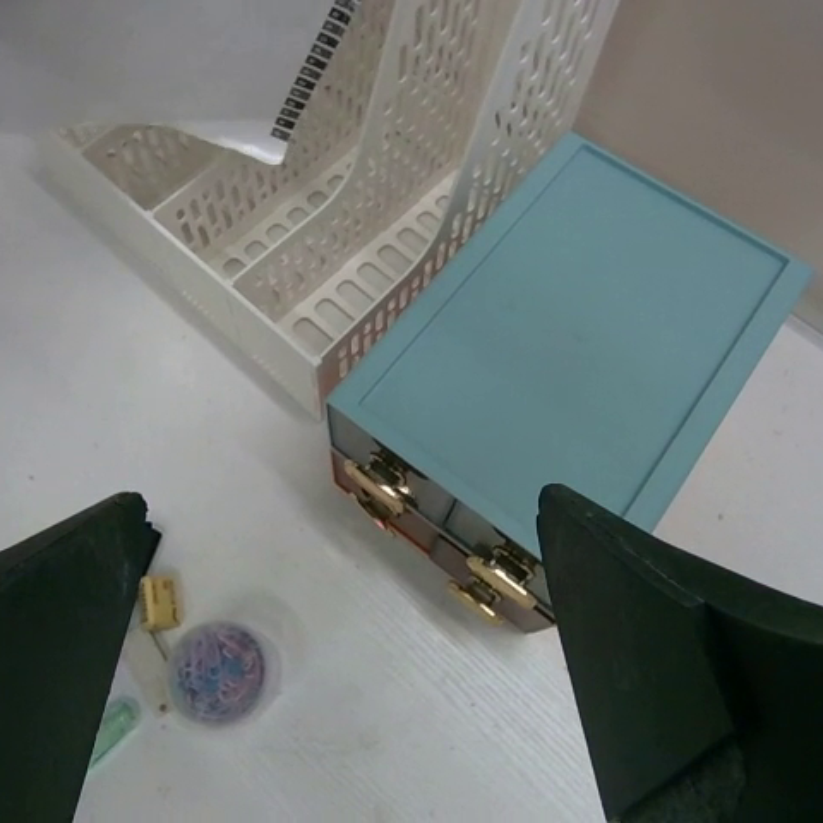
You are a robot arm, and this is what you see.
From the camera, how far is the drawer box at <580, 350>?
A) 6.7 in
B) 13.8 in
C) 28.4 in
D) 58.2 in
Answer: B) 13.8 in
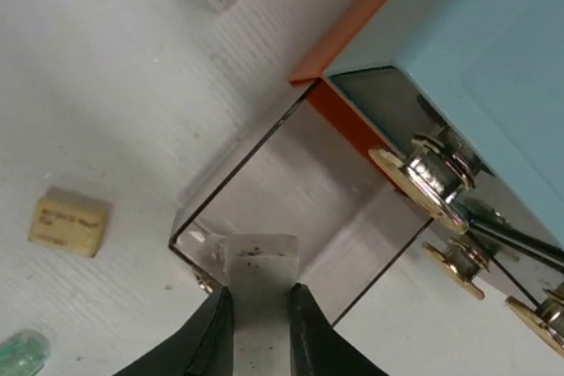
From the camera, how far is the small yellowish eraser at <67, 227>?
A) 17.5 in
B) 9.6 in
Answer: B) 9.6 in
